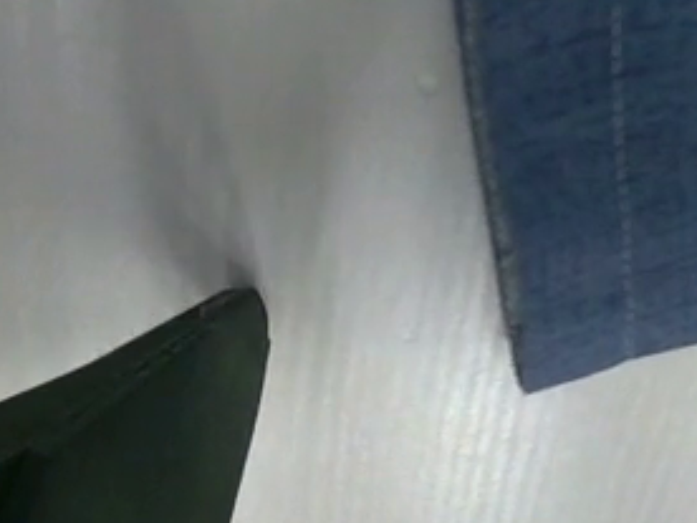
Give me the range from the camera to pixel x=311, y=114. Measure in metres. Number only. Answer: 0.134
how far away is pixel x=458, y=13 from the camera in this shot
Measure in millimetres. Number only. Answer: 121
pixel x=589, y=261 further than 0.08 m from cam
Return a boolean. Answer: True
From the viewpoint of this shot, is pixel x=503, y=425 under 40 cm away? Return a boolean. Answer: True
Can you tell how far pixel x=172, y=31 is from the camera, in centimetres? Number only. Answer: 12.5
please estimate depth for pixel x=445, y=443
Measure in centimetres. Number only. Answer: 18.2
